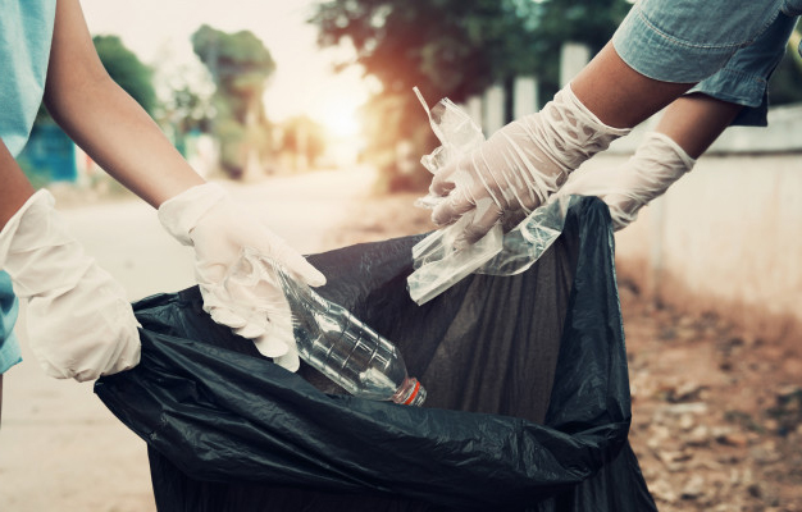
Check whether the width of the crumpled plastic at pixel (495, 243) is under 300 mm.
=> Yes
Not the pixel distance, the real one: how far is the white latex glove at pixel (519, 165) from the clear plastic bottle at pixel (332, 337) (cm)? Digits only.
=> 25.1
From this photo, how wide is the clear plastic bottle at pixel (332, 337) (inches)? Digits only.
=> 2.4
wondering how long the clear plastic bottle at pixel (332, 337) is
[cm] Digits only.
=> 22.2
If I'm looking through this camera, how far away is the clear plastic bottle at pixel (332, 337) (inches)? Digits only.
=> 40.6
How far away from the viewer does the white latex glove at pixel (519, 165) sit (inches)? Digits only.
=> 37.1
